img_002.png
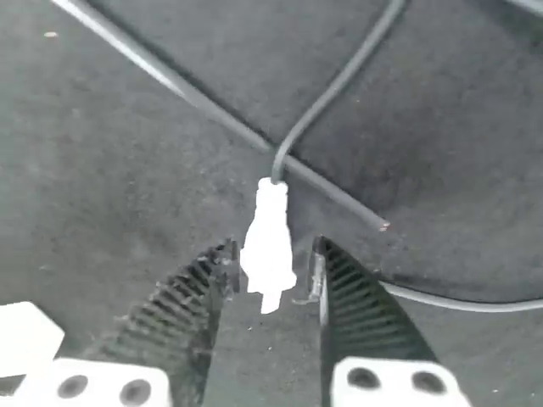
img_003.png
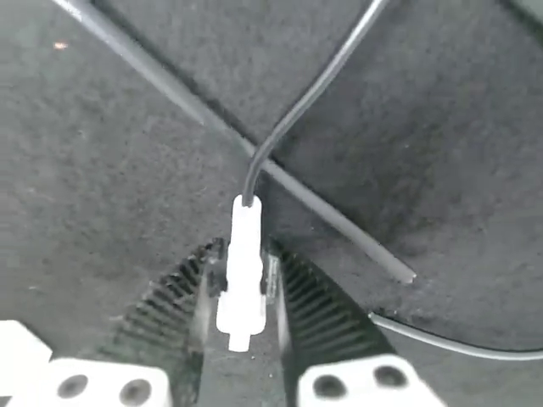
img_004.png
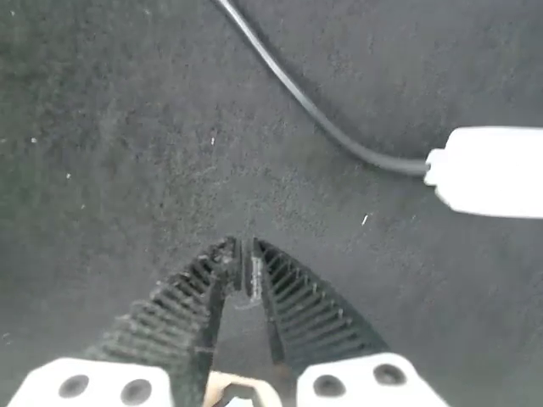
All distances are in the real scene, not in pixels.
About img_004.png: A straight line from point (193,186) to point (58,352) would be 11.8 cm long.
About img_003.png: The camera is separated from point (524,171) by 11.5 cm.
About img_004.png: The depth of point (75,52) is 14.9 cm.
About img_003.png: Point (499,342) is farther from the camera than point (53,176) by 4.1 cm.
